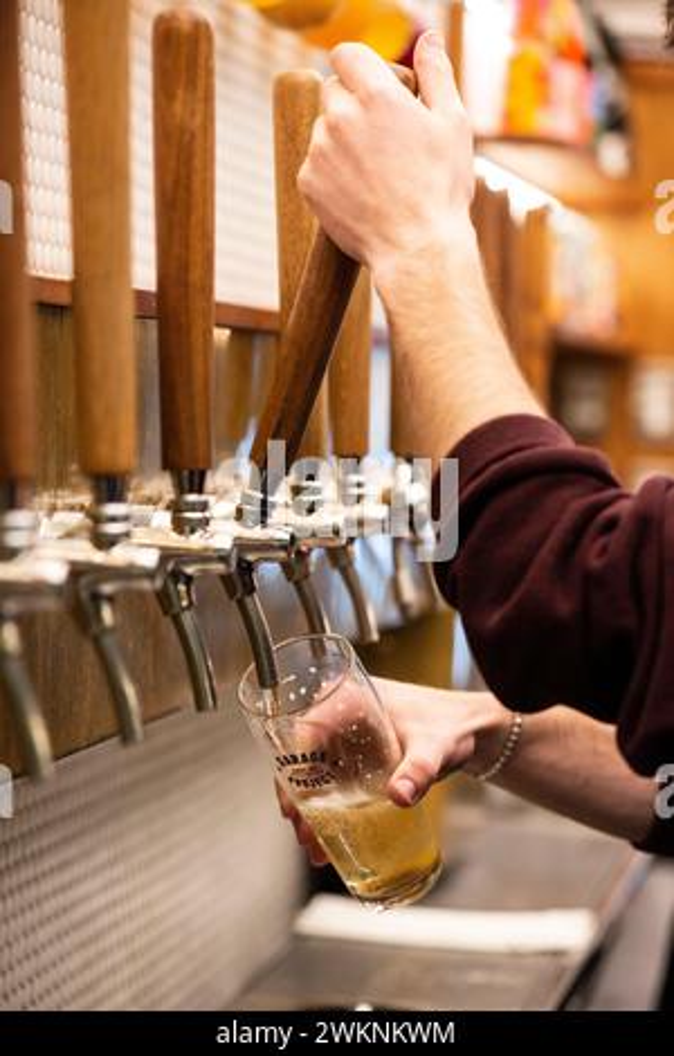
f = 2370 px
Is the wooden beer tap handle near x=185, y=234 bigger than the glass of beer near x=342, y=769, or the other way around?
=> The wooden beer tap handle
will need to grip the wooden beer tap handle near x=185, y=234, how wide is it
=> ~3 cm
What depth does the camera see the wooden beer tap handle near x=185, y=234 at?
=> ~117 cm
